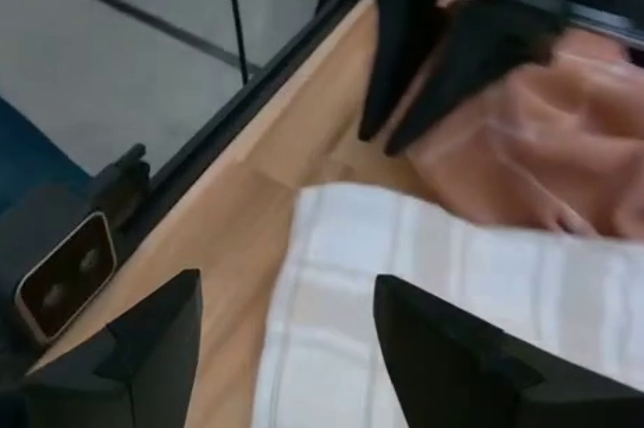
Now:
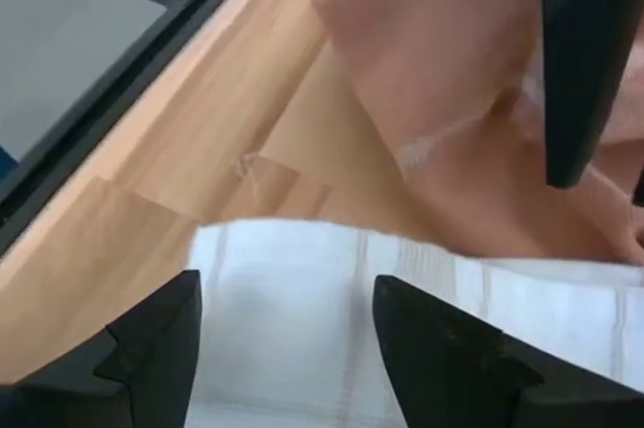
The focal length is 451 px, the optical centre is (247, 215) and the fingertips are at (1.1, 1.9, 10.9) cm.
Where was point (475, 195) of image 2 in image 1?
[467, 187]
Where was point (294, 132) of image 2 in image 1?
[352, 144]
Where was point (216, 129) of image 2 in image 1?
[304, 139]
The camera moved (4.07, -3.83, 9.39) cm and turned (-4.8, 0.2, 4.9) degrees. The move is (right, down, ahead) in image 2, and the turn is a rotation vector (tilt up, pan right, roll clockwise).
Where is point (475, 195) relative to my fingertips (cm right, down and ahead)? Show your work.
Match in image 1: (467, 187)
Lens distortion: small
Corrected for the turn = (467, 187) rotated by (4.8, -0.2, -4.9) degrees = (463, 130)
Disparity in y = 130 - 195 = -65 px
Pixels from centre = 130 - 215 = -85 px
Depth = (focal length × move down - pixels from centre × move ahead) / disparity = (451 × (-3.83) - (-85) × 9.39) / (-65) = (-1727.33 - (-798.15)) / (-65) = -929.18 / (-65) = 14.3 cm
Right of the camera = (x - centre x) × depth / focal length = (475 - 247) × 14.3 / 451 = 7.2 cm
Down from the camera = (y - centre y) × depth / focal length = (195 - 215) × 14.3 / 451 = -0.6 cm
Offset = (right, down, depth) - fingertips = (7.2, -0.6, 14.3) - (1.1, 1.9, 10.9) = (6.1, -2.5, 3.4) cm
Would the fingertips close on that exact spot? no
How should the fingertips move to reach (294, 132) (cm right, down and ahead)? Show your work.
Match in image 1: (352, 144)
Lens distortion: small
Corrected for the turn = (352, 144) rotated by (4.8, -0.2, -4.9) degrees = (344, 96)
Disparity in x = 344 - 294 = 50 px
Pixels from centre = 344 - 247 = 97 px
Depth = (focal length × move right - pixels from centre × move ahead) / disparity = (451 × 4.07 - 97 × 9.39) / 50 = (1835.57 - 910.83) / 50 = 924.74 / 50 = 18.5 cm
Right of the camera = (x - centre x) × depth / focal length = (294 - 247) × 18.5 / 451 = 1.9 cm
Down from the camera = (y - centre y) × depth / focal length = (132 - 215) × 18.5 / 451 = -3.4 cm
Offset = (right, down, depth) - fingertips = (1.9, -3.4, 18.5) - (1.1, 1.9, 10.9) = (0.8, -5.3, 7.6) cm
Would the fingertips close on that exact spot? no
